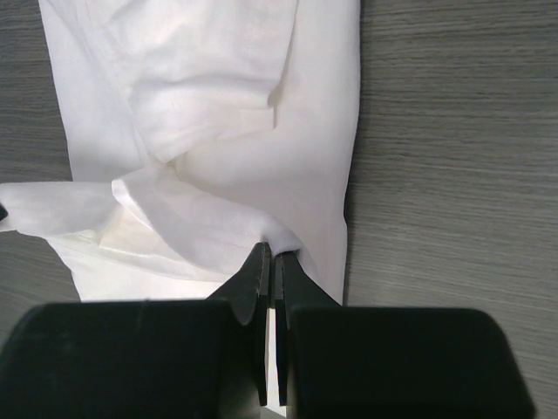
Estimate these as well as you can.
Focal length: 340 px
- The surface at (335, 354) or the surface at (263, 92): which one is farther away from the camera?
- That would be the surface at (263, 92).
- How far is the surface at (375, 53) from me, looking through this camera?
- Estimated at 0.174 metres.
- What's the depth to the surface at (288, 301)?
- 0.082 metres from the camera.
